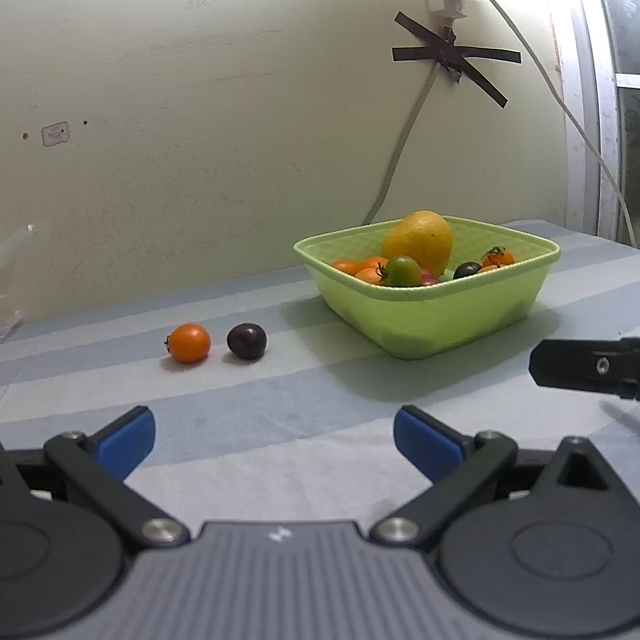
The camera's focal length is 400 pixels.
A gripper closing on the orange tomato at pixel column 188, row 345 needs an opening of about 1.2in.
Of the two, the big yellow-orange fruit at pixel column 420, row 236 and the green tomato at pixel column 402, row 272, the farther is the big yellow-orange fruit.
